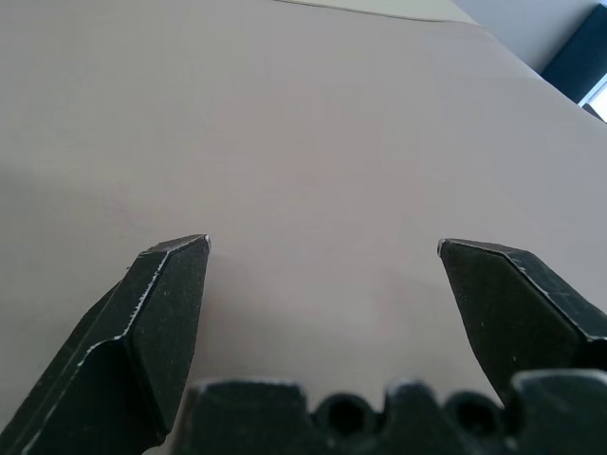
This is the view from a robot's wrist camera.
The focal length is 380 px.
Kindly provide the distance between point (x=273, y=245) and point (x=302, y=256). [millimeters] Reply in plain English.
Close to 9 mm.
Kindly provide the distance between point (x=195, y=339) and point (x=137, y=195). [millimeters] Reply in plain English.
Close to 54 mm.
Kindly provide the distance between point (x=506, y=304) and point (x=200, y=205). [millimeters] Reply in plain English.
Close to 88 mm.
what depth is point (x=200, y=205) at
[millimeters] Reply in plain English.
Close to 120 mm.
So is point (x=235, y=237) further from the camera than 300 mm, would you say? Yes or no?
No
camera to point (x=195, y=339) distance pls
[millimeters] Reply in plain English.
84 mm.
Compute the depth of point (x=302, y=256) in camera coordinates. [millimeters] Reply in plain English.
Somewhere near 117 mm.
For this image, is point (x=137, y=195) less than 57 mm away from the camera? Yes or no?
No
